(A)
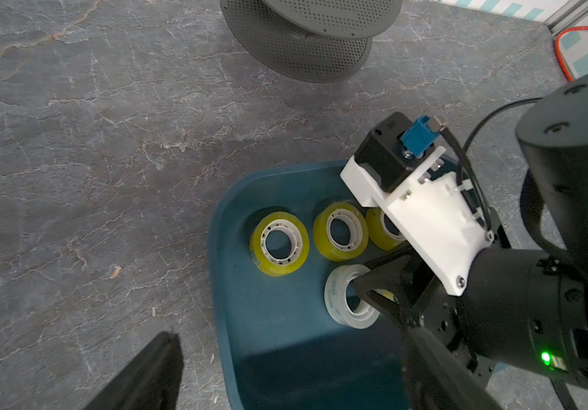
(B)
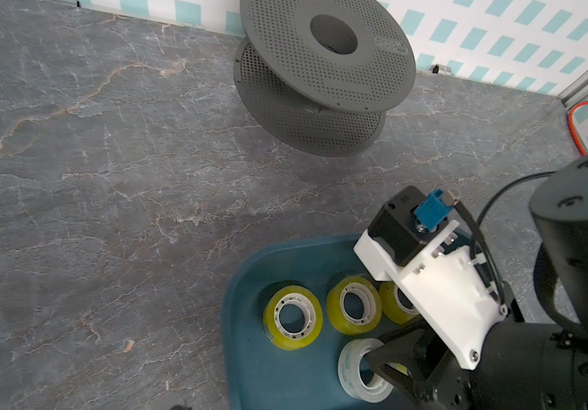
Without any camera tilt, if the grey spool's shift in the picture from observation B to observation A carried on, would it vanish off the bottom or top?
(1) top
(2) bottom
(1) top
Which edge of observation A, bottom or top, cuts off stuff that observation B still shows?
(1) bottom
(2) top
(2) top
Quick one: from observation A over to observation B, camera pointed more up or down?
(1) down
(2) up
(2) up
